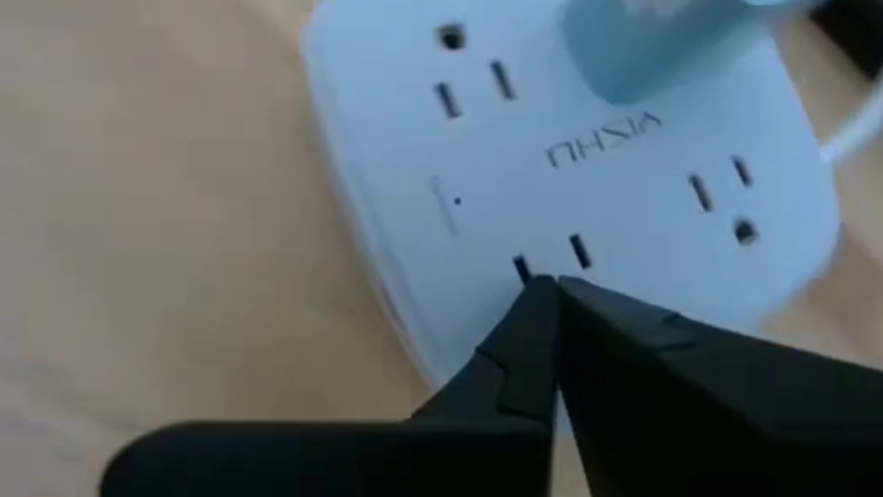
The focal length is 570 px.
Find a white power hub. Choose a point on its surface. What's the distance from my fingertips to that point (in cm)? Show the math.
Where the fingertips would meet: pixel (552, 299), depth ~ 10.9 cm
White power hub: pixel (660, 198), depth ~ 11.9 cm
Forward = object depth - fingertip depth = 11.9 - 10.9 = 1.0 cm
Right of the fingertips ~ 2.4 cm
Down from the fingertips ~ -2.0 cm
Straight-line distance = sqrt(forward**2 + right**2 + down**2) = sqrt(1.0**2 + 2.4**2 + (-2.0)**2) = 3.3 cm
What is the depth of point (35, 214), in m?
0.109
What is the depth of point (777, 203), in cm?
12.5
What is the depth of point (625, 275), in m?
0.115
